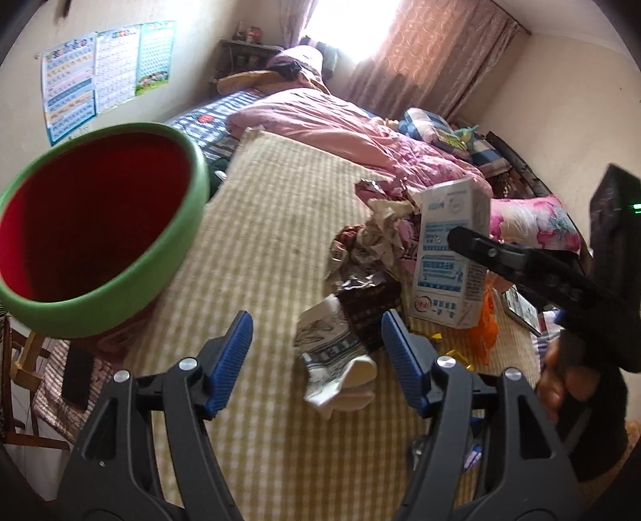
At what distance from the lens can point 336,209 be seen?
0.300 metres

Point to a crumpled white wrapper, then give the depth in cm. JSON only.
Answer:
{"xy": [337, 361], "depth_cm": 15.7}

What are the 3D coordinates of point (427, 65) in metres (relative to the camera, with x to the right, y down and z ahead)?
(1.133, -1.953, 1.848)

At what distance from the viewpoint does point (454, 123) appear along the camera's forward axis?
2198 millimetres

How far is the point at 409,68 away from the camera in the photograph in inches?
76.39

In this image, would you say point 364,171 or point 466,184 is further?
point 364,171

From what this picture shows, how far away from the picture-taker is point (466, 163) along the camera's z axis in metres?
1.354

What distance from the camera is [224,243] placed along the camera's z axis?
0.693ft

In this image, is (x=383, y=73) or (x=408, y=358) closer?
(x=408, y=358)

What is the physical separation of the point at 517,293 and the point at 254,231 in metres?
0.458

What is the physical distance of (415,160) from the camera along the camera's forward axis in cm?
125.4

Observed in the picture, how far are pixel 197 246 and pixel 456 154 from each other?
5.887 feet

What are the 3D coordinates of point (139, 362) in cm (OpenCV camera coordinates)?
(-12.4, 7.7, 12.4)

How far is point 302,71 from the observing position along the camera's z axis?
133.6cm

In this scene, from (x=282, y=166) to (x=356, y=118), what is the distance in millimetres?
1022

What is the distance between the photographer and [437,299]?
0.165 meters

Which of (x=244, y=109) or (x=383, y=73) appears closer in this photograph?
(x=244, y=109)

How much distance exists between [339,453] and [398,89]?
2.887 metres
